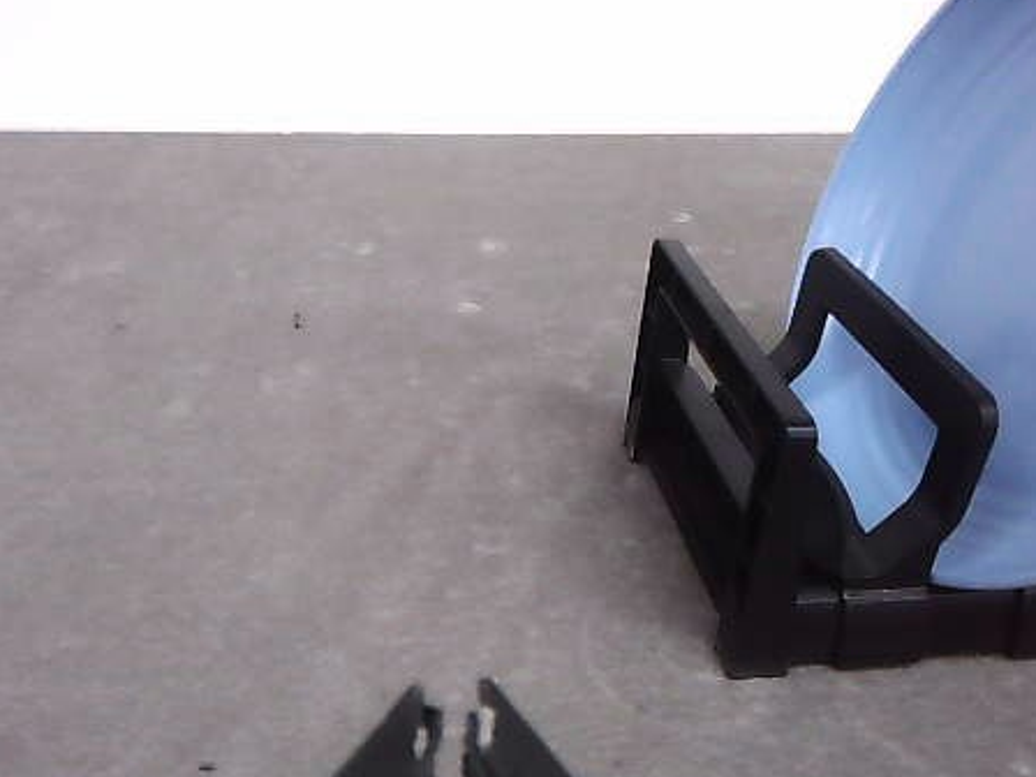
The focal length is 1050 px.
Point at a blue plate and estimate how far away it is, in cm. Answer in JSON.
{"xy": [993, 193], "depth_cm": 33.6}
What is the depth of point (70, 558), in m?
0.324
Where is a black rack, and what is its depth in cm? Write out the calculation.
Pixel: (815, 590)
Endpoints: (879, 291), (904, 662)
Apparent span = √((904 − 879)² + (662 − 291)²) = 372 px
Actual span ≈ 10.5 cm
Distance from the camera = focal length × actual span ÷ apparent span = 1050 × 10.5 ÷ 372 = 29.6 cm
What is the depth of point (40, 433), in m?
0.383
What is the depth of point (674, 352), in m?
0.354
